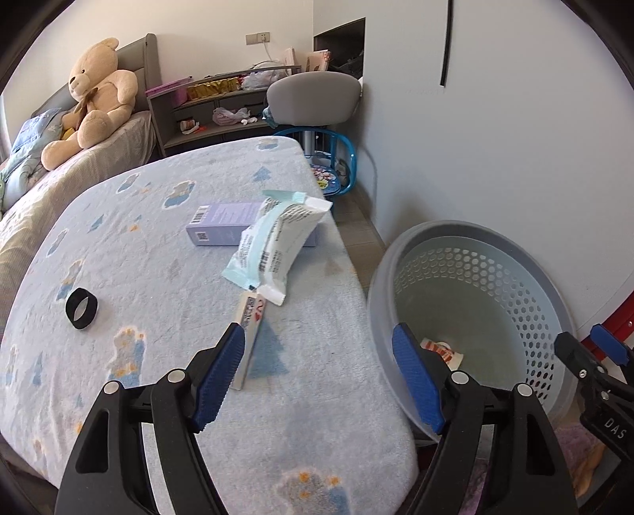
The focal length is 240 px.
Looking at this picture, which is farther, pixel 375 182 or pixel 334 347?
pixel 375 182

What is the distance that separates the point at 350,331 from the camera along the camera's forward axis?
202 mm

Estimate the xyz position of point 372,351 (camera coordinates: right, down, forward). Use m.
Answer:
(0.044, 0.066, 0.188)

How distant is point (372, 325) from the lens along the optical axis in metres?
0.19

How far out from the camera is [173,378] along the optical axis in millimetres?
69

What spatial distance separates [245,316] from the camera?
0.20 m

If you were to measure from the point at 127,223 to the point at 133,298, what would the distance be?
0.18m

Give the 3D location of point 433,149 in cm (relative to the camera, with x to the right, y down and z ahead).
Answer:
(28.4, -29.8, 50.0)

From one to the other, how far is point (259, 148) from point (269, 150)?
32mm

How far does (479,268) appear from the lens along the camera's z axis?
29.1 cm

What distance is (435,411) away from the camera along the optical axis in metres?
0.06

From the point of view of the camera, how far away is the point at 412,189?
0.65 metres

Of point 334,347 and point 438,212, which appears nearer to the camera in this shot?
point 334,347

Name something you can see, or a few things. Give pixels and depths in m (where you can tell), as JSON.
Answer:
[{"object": "blue stool", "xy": [337, 158]}, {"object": "white wall", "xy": [495, 138], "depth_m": 0.306}, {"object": "cluttered shelf", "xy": [214, 106], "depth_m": 1.172}, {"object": "purple box", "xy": [225, 226], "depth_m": 0.248}, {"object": "black ring", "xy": [81, 308]}, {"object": "slim white box", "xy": [249, 337]}]

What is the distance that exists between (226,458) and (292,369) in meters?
0.09

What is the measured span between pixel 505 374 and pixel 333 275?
0.30 m

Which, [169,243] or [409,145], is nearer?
[169,243]

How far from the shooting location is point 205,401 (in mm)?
67
